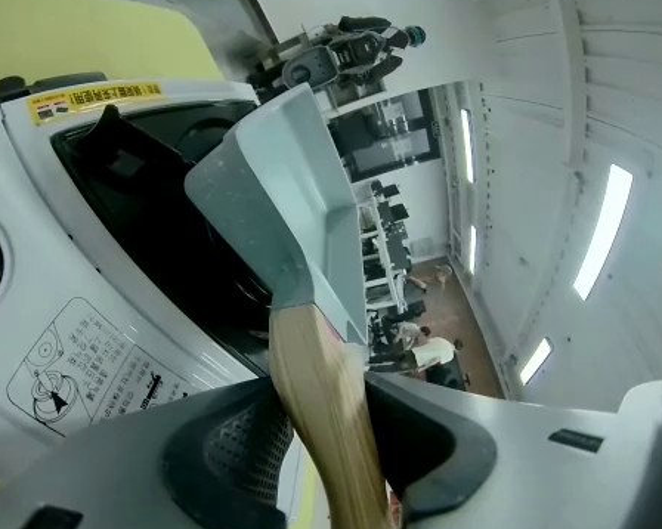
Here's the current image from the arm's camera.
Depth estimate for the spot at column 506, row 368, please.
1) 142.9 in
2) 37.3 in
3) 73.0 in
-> 1
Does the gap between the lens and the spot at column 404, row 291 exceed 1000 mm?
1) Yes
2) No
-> 1
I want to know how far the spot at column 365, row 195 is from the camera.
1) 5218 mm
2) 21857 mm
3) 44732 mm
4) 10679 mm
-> 1
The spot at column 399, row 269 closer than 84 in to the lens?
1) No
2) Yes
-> 1
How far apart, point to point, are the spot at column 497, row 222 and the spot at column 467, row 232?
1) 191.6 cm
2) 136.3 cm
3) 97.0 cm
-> 3
